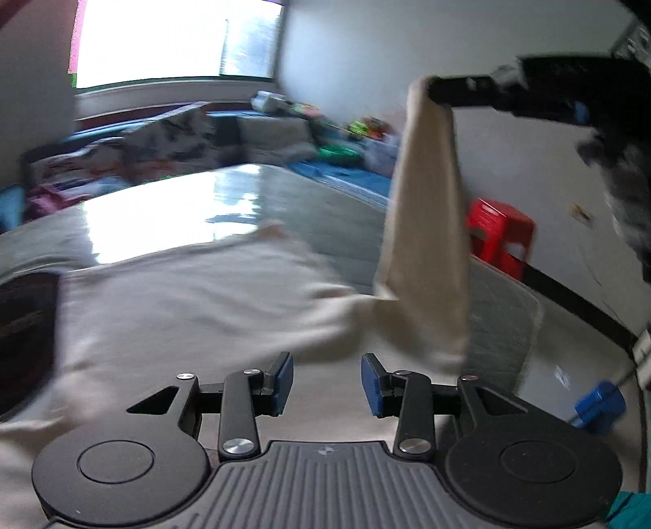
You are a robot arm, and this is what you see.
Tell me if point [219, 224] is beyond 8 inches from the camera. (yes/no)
yes
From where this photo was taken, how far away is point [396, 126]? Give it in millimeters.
approx. 2154 millimeters
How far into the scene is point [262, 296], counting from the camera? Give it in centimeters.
approx. 28.4 centimeters
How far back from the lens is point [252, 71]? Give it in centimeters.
approx. 255.9 centimeters
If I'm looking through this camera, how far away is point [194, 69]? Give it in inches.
approx. 83.9 inches
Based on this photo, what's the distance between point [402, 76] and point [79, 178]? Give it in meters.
approx. 2.337 meters
